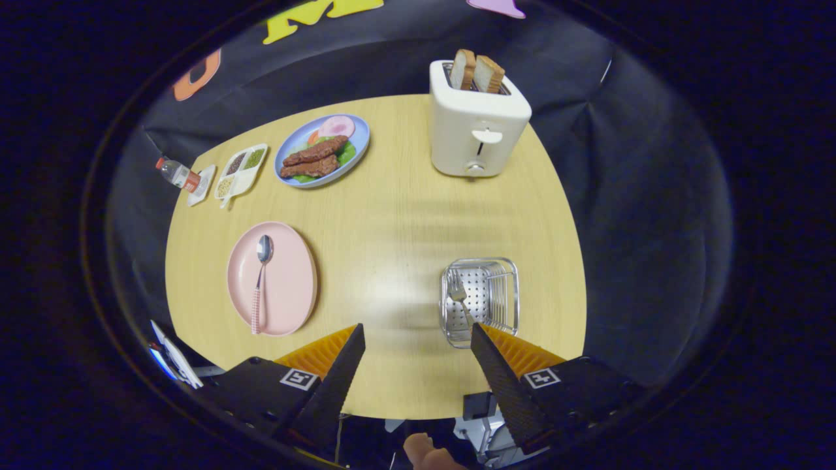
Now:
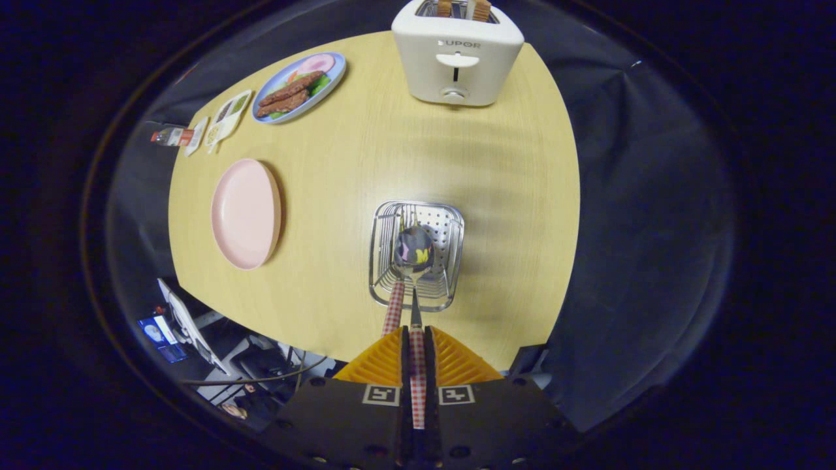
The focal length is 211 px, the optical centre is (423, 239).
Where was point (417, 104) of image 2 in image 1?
[440, 176]
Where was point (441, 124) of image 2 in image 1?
[463, 196]
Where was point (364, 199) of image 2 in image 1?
[405, 268]
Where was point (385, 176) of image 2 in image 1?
[423, 246]
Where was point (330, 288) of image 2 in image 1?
[374, 355]
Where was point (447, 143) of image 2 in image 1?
[471, 214]
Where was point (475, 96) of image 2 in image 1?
[490, 167]
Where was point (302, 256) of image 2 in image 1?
[341, 325]
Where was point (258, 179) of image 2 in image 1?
[292, 245]
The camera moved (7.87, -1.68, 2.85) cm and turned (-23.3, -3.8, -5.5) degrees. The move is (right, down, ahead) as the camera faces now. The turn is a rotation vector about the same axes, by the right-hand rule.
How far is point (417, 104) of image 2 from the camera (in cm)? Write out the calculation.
In image 1: (440, 176)
Lens distortion: too large to triangulate
Depth ≈ 25.3 cm
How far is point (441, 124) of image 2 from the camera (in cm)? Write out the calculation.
In image 1: (463, 196)
Lens distortion: too large to triangulate
Depth ≈ 25.8 cm
